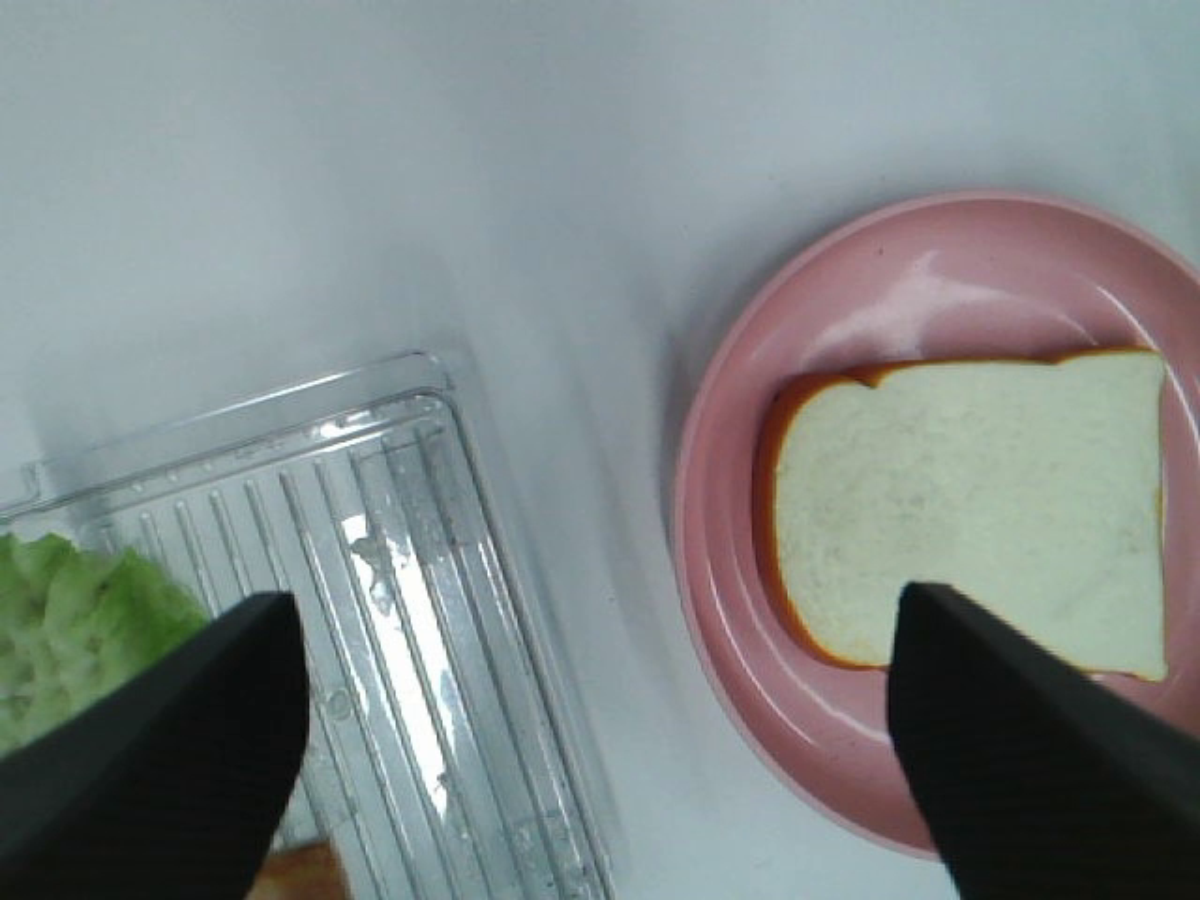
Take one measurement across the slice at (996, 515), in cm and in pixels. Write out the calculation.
Physical size: about 13.1 cm
Edges: (756, 517), (1157, 514)
Apparent size = sqrt((1157 - 756)^2 + (517 - 514)^2) = 401 px
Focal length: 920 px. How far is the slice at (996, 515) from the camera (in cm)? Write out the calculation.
Distance = focal length * physical size / apparent size = 920 * 13.1 / 401 = 30.1 cm
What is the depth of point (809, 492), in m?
0.293
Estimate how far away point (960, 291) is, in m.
0.315
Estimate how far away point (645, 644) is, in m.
0.311
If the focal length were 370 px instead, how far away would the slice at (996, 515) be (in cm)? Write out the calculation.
Distance = focal length * physical size / apparent size = 370 * 13.1 / 401 = 12.1 cm
